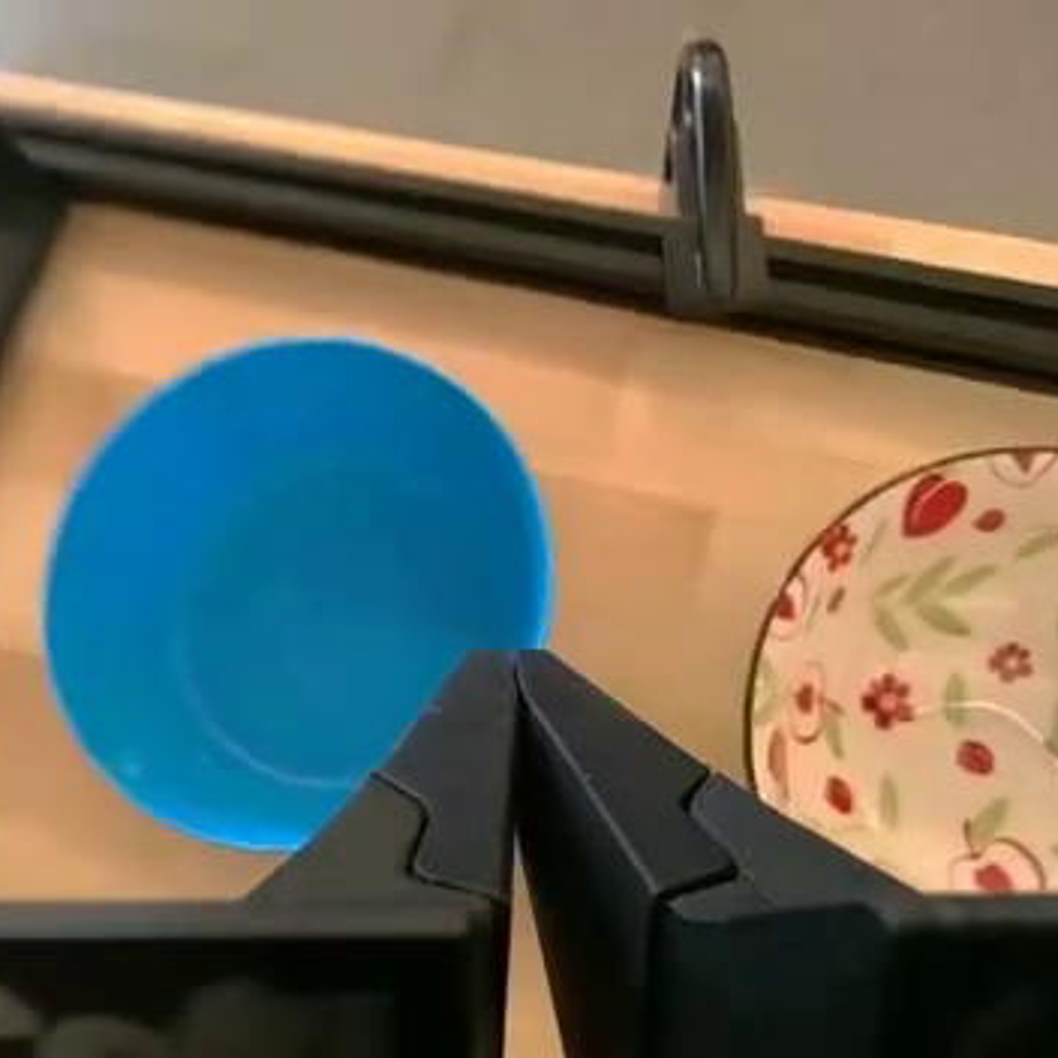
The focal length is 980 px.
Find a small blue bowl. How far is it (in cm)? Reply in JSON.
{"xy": [305, 536], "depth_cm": 25.9}
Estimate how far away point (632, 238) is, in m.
0.266
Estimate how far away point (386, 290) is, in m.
0.285
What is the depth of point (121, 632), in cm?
23.9
